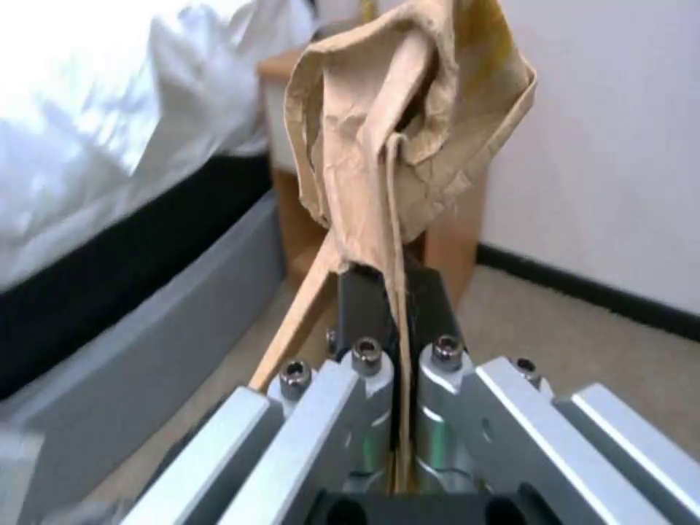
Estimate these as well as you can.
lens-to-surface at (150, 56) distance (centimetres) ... 48.3
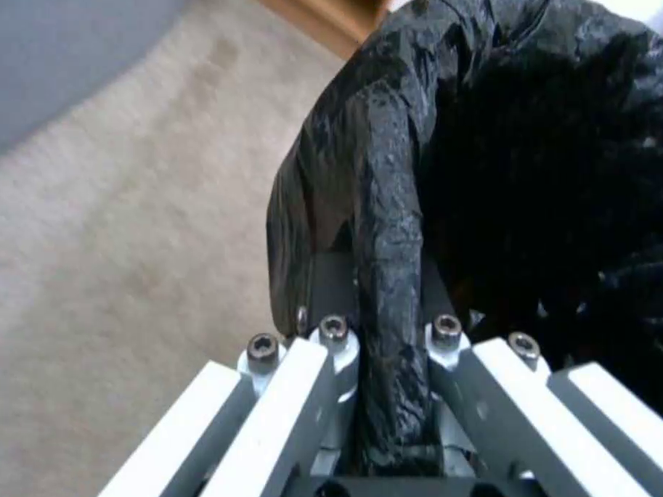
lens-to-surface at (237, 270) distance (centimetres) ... 49.0
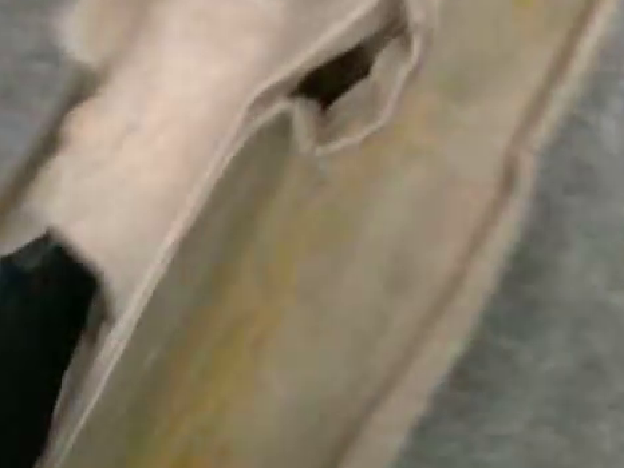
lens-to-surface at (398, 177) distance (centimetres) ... 12.5
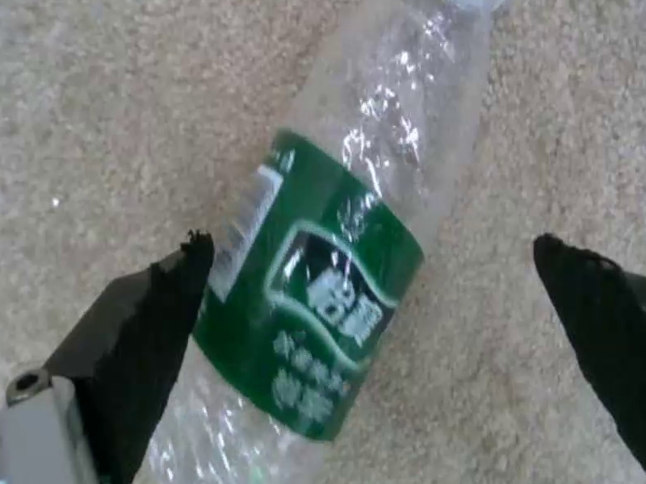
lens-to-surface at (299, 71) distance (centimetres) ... 16.0
